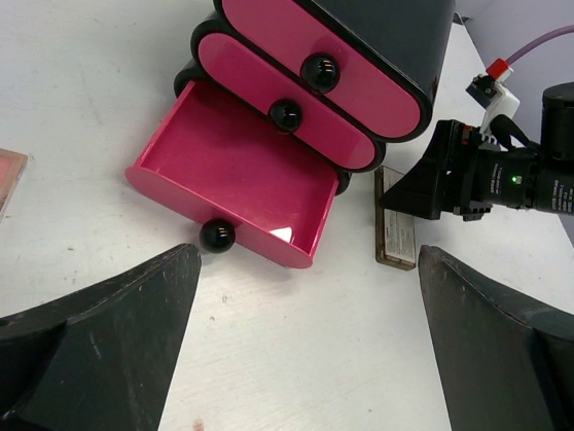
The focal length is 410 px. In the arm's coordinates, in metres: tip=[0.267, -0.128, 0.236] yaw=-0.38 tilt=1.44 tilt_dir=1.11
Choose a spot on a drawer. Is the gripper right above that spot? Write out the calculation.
Drawer: at (229, 63)
Where the gripper would land: (165, 352)
Gap right in the image ≈ -0.015 m (as if seen from straight overhead; perspective puts the point's pixel right of the landing spot)
Gap up in the image ≈ 0.213 m
Image right, in the arm's axes = (cos(yaw), sin(yaw)) = (cos(-0.38), sin(-0.38)) = (0.929, -0.371)
Image up, in the arm's axes = (-sin(yaw), cos(yaw)) = (0.371, 0.929)
Move = gap right × image right + gap up × image up = -0.015 × (0.929, -0.371) + 0.213 × (0.371, 0.929) = (0.065, 0.203) m
Goal = tip + move = (0.267, -0.128) + (0.065, 0.203) = (0.332, 0.075) m
Length of the move = √(0.065² + 0.203²) = 0.213 m
Lined up (within 0.02 m)? 0.213 ≥ 0.02, so no
